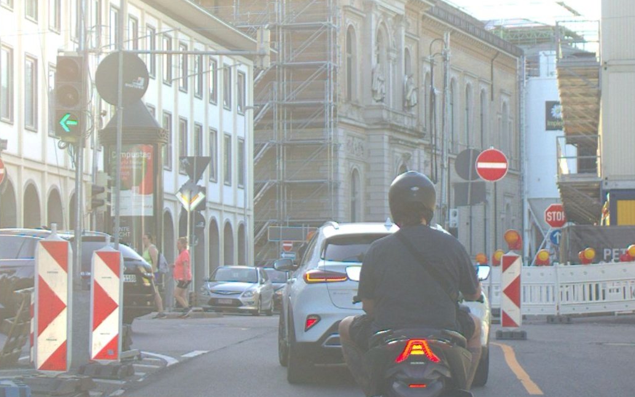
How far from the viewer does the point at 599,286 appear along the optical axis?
131 feet

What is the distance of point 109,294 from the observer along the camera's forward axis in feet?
63.2

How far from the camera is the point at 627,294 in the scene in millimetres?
40013

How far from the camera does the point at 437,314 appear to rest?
11038mm

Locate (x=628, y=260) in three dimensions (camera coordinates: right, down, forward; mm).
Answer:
(6582, 1317, 44876)

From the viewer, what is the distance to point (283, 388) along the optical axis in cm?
1883

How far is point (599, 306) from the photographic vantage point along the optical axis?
40084 mm

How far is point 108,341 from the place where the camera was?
19.2m

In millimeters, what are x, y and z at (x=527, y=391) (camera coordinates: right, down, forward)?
(1870, 1711, 18807)

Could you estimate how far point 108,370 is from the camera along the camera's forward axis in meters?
19.4

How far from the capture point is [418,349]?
10897mm
